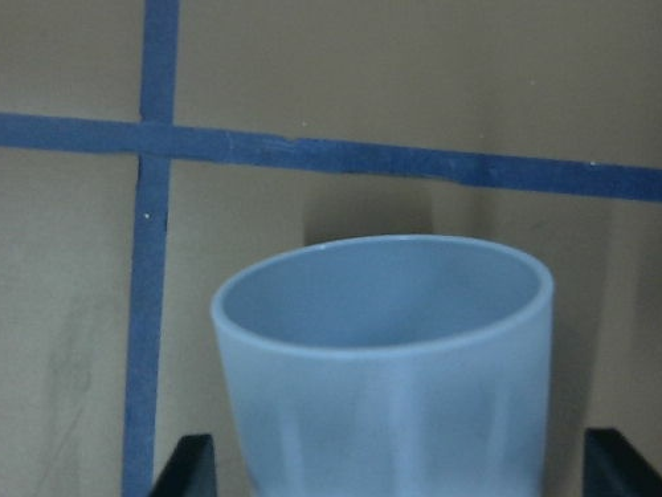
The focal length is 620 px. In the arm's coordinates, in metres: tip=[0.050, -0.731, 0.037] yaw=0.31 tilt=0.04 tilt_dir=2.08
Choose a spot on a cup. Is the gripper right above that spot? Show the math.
Cup: pixel (387, 358)
Where the gripper would land: (394, 444)
Offset right in the image ≈ -0.003 m
Offset up in the image ≈ 0.030 m
Image right, in the arm's axes = (cos(yaw), sin(yaw)) = (cos(0.31), sin(0.31)) = (0.952, 0.305)
Image up, in the arm's axes = (-sin(yaw), cos(yaw)) = (-0.305, 0.952)
Move = offset right × image right + offset up × image up = -0.003 × (0.952, 0.305) + 0.030 × (-0.305, 0.952) = (-0.012, 0.028) m
Goal = tip + move = (0.050, -0.731) + (-0.012, 0.028) = (0.038, -0.703) m
Length of the move = √((-0.012)² + 0.028²) = 0.030 m
Lined up (within 0.02 m)? 0.030 ≥ 0.02, so no
